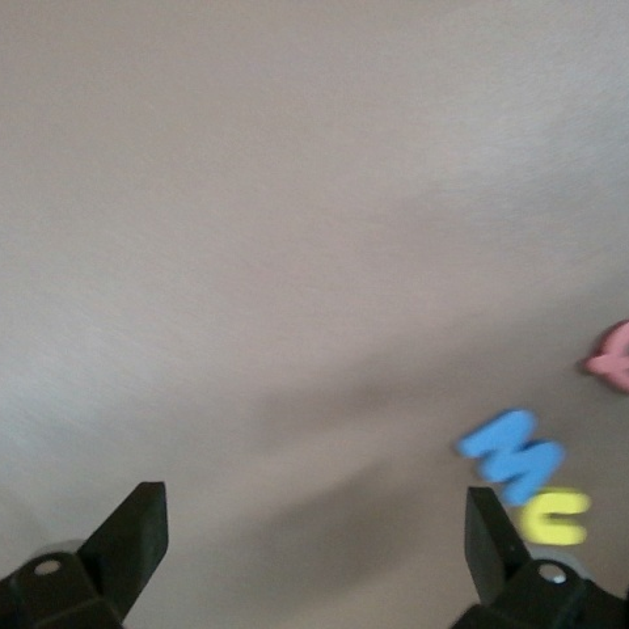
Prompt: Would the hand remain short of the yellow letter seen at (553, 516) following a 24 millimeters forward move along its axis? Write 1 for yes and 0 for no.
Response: 1

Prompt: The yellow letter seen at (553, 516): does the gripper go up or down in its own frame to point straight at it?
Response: down

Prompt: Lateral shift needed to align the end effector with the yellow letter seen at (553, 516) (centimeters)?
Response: right: 10.2

